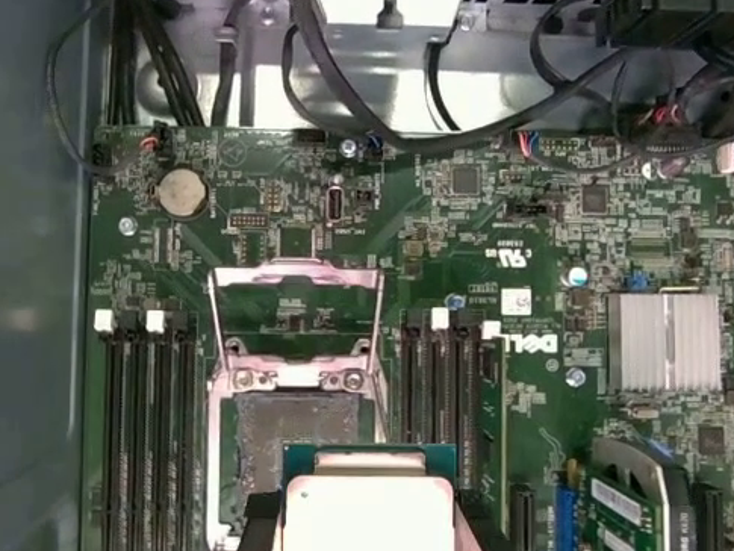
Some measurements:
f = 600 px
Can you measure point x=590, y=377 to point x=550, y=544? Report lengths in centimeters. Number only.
7.4
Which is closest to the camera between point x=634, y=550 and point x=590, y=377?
point x=634, y=550
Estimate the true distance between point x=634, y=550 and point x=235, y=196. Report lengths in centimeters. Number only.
20.1
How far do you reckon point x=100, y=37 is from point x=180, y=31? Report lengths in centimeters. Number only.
3.7
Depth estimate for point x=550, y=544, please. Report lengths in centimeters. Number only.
26.2
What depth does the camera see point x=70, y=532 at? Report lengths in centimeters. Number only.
24.1
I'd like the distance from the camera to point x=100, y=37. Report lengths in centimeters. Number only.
25.7
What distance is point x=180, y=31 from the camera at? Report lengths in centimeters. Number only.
27.5
